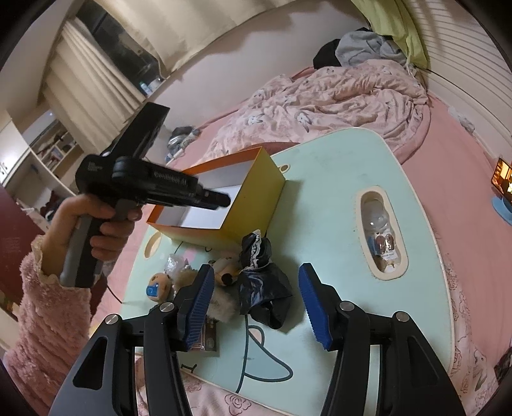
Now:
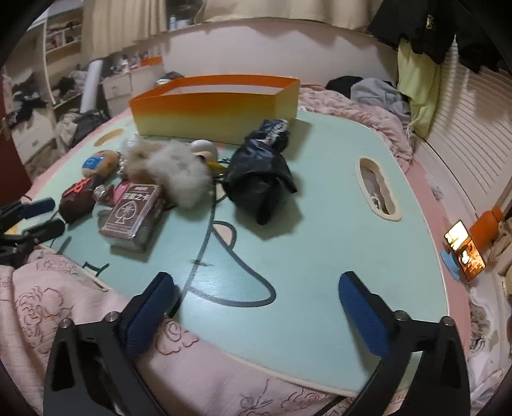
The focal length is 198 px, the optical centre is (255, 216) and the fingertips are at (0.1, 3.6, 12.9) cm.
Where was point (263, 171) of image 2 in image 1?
[259, 303]
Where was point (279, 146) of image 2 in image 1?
[263, 263]
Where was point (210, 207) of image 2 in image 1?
[243, 316]
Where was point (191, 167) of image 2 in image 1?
[217, 300]
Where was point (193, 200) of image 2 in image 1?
[227, 318]
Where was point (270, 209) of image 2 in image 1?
[278, 319]
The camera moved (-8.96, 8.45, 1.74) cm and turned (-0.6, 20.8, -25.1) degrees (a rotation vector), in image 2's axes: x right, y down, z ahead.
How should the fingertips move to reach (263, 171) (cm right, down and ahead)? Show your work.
Match in image 1: (259, 303)
Lens distortion: small
With the camera's turn undone = (259, 303) rotated by (0.6, -20.8, 25.1) degrees = (145, 285)
Shift in x = 145 - 263 = -118 px
Pixels from centre = 145 - 255 = -110 px
Depth = (focal length · move right - pixels from centre · move ahead) / shift = (198 · (-8.96) - (-110) · 1.74) / (-118) = (-1774.08 - (-191.4)) / (-118) = -1582.68 / (-118) = 13.4 cm
Right of the camera = (x - centre x) · depth / focal length = (263 - 255) · 13.4 / 198 = 0.5 cm
Down from the camera = (y - centre y) · depth / focal length = (171 - 216) · 13.4 / 198 = -3.0 cm
Offset = (right, down, depth) - fingertips = (0.5, -3.0, 13.4) - (0.1, 3.6, 12.9) = (0.4, -6.6, 0.5) cm
If I closed now, would that point be between the fingertips? no
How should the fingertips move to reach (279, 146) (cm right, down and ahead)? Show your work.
Match in image 1: (263, 263)
Lens distortion: small
With the camera's turn undone = (263, 263) rotated by (0.6, -20.8, 25.1) degrees = (169, 247)
Shift in x = 169 - 279 = -110 px
Pixels from centre = 169 - 255 = -86 px
Depth = (focal length · move right - pixels from centre · move ahead) / shift = (198 · (-8.96) - (-86) · 1.74) / (-110) = (-1774.08 - (-149.64)) / (-110) = -1624.44 / (-110) = 14.8 cm
Right of the camera ≈ 1.8 cm
Down from the camera ≈ -5.5 cm
Offset = (right, down, depth) - fingertips = (1.8, -5.5, 14.8) - (0.1, 3.6, 12.9) = (1.7, -9.1, 1.9) cm
If I closed now, would that point be between the fingertips? no
